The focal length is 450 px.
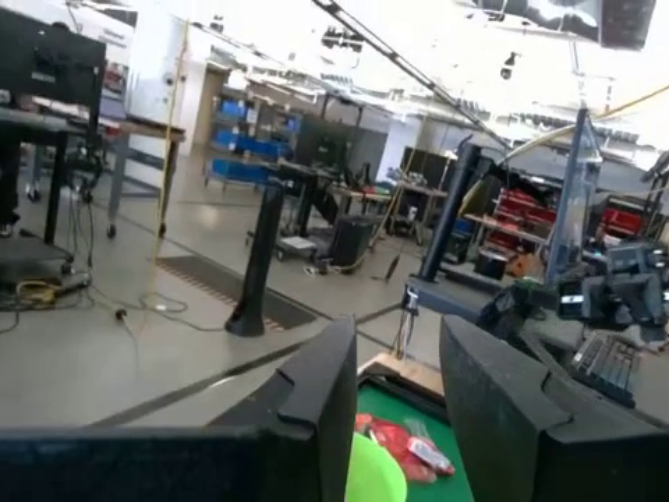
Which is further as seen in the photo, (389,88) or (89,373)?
(389,88)

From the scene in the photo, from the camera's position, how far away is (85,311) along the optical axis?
107.89 inches

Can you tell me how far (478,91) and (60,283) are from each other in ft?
14.04

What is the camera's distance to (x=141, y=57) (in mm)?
4992

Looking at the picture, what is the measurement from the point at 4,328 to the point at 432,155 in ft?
14.60

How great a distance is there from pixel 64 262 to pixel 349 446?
3.53 m

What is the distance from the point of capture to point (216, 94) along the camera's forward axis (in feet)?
18.57

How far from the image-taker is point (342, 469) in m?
0.08

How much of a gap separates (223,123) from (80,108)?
2921 mm

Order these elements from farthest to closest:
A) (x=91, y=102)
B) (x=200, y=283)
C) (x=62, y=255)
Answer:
1. (x=200, y=283)
2. (x=62, y=255)
3. (x=91, y=102)

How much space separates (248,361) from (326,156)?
267.5cm

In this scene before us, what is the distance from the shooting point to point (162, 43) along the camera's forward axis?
501.5cm

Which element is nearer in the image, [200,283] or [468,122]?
[200,283]

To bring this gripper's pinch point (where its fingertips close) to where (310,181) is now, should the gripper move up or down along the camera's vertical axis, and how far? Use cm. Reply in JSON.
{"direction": "up", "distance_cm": 74.4}

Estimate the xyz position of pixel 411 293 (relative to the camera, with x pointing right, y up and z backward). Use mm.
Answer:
(223, -122, -1286)

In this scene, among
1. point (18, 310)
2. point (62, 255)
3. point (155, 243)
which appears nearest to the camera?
point (18, 310)

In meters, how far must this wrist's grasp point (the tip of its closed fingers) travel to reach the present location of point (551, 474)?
0.06

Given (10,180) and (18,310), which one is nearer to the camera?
(18,310)

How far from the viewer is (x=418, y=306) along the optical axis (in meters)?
1.31

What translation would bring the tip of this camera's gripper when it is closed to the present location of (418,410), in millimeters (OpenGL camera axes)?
(145, -283, -738)

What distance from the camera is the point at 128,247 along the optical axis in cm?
397.8

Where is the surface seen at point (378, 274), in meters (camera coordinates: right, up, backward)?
(0.503, -0.259, -5.090)

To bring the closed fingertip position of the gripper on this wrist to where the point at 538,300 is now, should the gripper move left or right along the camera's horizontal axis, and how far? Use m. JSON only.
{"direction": "right", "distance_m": 0.384}

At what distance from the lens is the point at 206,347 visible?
2670 millimetres

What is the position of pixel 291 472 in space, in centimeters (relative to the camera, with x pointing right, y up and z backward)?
(-0.4, -2.1, -4.3)

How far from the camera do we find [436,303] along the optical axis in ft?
3.93

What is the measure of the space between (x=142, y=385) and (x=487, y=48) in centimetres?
450.9
